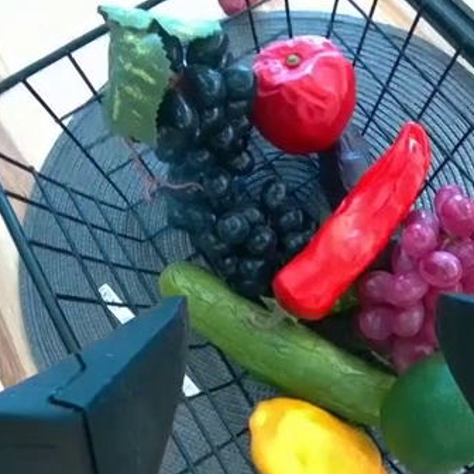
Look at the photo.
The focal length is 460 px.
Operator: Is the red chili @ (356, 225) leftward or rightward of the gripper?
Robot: Right.
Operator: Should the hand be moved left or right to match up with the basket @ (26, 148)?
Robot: Left.
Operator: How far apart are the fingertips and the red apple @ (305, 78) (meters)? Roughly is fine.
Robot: Around 0.17 m.
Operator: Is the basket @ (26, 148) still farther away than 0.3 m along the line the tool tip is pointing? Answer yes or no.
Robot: No.
